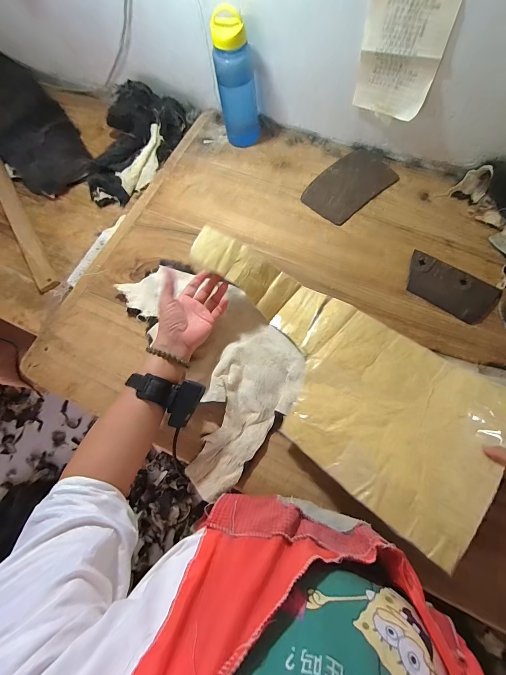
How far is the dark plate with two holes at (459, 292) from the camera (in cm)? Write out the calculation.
Opposite edges: (409, 264), (495, 307)
Real span ≈ 18.7 cm
Span in the image = sqrt((495 - 409)^2 + (307 - 264)^2) = 96 px
Focal length ≈ 290 px
Distance from the camera = focal length * real span / span in the image = 290 * 18.7 / 96 = 56.5 cm
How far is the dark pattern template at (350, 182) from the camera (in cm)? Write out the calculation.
Opposite edges: (314, 211), (383, 157)
Real span ≈ 20.3 cm
Span in the image = sqrt((383 - 314)^2 + (211 - 157)^2) = 88 px
Distance from the camera = focal length * real span / span in the image = 290 * 20.3 / 88 = 66.9 cm
